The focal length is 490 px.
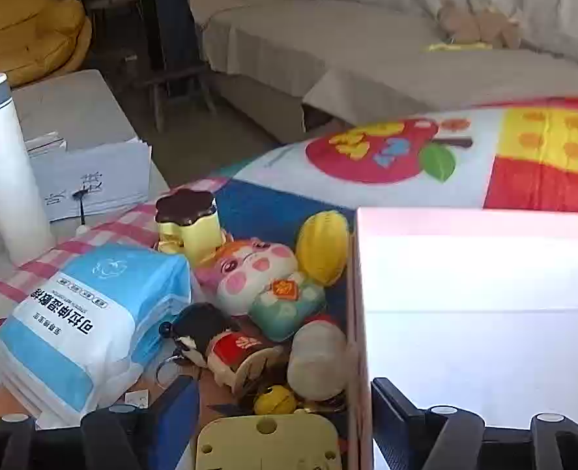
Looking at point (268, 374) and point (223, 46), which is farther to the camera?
point (223, 46)

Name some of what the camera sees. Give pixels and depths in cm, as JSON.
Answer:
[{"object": "plush pig", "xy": [266, 279], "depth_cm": 25.3}, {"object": "white tumbler", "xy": [2, 169], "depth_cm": 46.3}, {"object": "yellow toast-shaped toy", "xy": [269, 459], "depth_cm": 16.9}]

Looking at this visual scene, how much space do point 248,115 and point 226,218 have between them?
1.514 meters

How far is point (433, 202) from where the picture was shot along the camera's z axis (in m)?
0.354

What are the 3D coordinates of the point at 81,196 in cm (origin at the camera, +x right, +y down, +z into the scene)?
(-29.4, -5.8, 64.9)

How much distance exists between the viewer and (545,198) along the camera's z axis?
0.337 meters

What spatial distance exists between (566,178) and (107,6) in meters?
4.043

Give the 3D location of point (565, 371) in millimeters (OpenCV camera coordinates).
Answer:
(147, 70, 220)

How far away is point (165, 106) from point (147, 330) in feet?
6.441

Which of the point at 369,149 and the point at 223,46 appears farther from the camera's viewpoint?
the point at 223,46

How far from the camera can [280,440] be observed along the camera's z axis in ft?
0.577

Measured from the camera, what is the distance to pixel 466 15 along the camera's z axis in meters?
1.212

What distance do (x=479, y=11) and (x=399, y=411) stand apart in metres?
1.432

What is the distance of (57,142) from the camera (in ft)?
2.751

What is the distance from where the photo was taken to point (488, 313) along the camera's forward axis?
257 millimetres

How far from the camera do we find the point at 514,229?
0.231m

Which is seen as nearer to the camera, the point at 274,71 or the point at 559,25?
the point at 559,25

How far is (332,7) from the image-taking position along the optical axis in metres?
1.738
